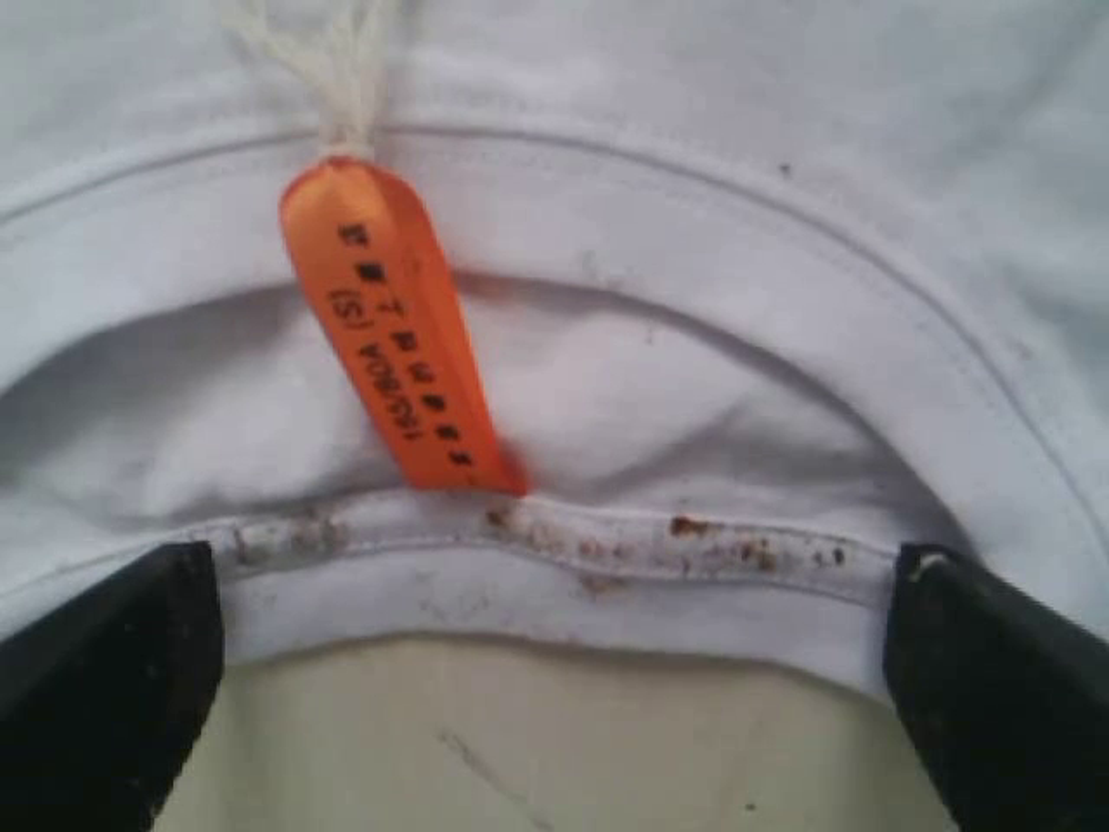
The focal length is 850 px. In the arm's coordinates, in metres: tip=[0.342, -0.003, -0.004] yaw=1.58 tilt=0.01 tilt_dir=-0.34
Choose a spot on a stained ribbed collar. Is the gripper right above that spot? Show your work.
Stained ribbed collar: pixel (572, 555)
Spot straight below the gripper: (562, 563)
Offset right in the image ≈ 0.002 m
Offset up in the image ≈ 0.002 m
Image right, in the arm's axes = (cos(yaw), sin(yaw)) = (cos(1.58), sin(1.58)) = (-0.009, 1.000)
Image up, in the arm's axes = (-sin(yaw), cos(yaw)) = (-1.000, -0.009)
Move = offset right × image right + offset up × image up = 0.002 × (-0.009, 1.000) + 0.002 × (-1.000, -0.009) = (-0.002, 0.002) m
Goal = tip + move = (0.342, -0.003) + (-0.002, 0.002) = (0.340, -0.001) m
Length of the move = √((-0.002)² + 0.002²) = 0.003 m
Lined up (within 0.02 m)? 0.003 < 0.02, so yes
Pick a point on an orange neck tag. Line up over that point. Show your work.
Orange neck tag: pixel (390, 331)
Spot straight below the gripper: (562, 563)
Offset right in the image ≈ -0.022 m
Offset up in the image ≈ 0.040 m
Image right, in the arm's axes = (cos(yaw), sin(yaw)) = (cos(1.58), sin(1.58)) = (-0.009, 1.000)
Image up, in the arm's axes = (-sin(yaw), cos(yaw)) = (-1.000, -0.009)
Move = offset right × image right + offset up × image up = -0.022 × (-0.009, 1.000) + 0.040 × (-1.000, -0.009) = (-0.040, -0.022) m
Goal = tip + move = (0.342, -0.003) + (-0.040, -0.022) = (0.302, -0.025) m
Length of the move = √((-0.040)² + (-0.022)²) = 0.046 m
Already lined up (within 0.02 m)? 0.046 ≥ 0.02, so no
